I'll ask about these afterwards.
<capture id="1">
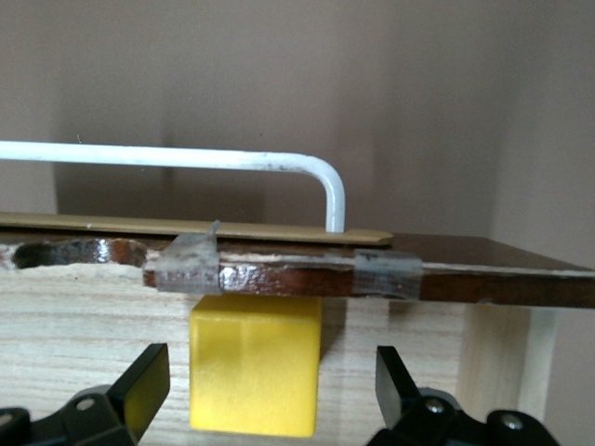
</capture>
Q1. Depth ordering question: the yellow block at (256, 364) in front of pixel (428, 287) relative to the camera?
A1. Nope

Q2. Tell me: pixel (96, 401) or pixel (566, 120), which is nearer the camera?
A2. Pixel (96, 401) is closer.

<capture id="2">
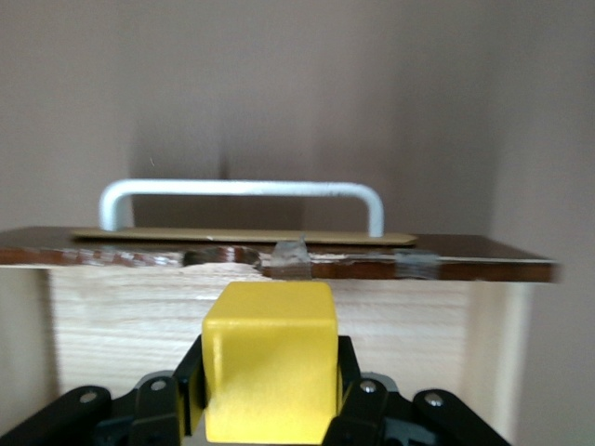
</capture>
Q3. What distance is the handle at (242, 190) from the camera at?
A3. Roughly 210 mm.

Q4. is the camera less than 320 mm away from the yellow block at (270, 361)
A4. Yep

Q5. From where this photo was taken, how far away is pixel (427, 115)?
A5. 338 mm or so.

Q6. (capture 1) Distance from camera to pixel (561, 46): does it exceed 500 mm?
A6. Nope

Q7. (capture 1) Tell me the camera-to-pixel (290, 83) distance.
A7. Estimated at 278 mm.

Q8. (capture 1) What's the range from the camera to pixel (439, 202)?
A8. About 289 mm.

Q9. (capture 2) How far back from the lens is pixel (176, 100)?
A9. About 348 mm.

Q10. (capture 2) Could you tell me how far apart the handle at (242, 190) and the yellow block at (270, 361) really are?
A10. ~108 mm

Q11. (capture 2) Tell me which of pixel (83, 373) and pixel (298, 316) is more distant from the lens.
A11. That's pixel (83, 373).

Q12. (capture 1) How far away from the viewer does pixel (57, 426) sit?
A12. Pixel (57, 426) sits about 100 mm away.

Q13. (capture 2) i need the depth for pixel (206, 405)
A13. 135 mm or so.

